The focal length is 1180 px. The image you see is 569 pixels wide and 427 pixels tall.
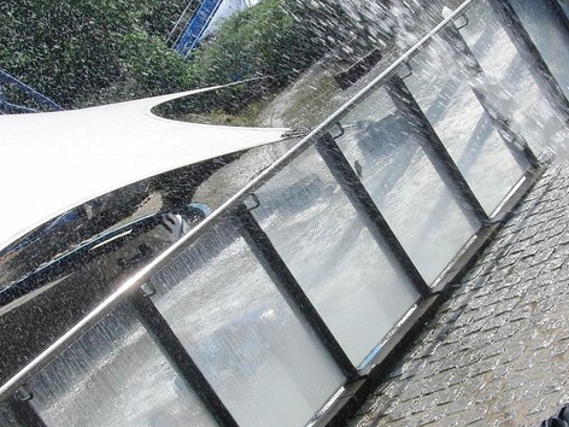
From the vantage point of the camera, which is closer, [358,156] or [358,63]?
[358,156]

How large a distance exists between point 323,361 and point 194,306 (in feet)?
3.41

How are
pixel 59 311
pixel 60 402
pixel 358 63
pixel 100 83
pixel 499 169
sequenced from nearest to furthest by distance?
pixel 60 402 → pixel 499 169 → pixel 59 311 → pixel 358 63 → pixel 100 83

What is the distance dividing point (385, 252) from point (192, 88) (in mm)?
26552

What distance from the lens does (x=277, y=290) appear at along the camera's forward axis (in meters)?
7.52

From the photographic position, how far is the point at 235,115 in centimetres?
2951

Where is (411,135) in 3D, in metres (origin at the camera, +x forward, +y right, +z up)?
(8.89, 0.96, 0.59)

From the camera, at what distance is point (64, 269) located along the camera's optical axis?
16775 mm

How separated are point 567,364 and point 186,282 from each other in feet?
7.50

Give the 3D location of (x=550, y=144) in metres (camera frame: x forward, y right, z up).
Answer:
(9.96, 2.26, 0.59)

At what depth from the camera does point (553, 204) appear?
8781mm

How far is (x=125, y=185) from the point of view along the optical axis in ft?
48.7

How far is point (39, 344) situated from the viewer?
16.5 m

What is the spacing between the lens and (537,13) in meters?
10.8

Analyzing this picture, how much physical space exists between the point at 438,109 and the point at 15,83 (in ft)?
85.6

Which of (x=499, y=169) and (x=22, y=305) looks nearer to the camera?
(x=499, y=169)

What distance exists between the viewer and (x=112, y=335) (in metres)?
6.55

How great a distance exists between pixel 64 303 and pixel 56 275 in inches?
22.9

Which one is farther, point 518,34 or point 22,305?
point 22,305

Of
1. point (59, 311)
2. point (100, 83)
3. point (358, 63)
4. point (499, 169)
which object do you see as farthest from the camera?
point (100, 83)

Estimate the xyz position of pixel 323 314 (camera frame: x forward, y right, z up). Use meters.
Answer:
(7.71, 0.26, -0.65)

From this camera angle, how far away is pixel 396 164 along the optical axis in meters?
8.69

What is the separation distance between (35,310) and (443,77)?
9095 mm
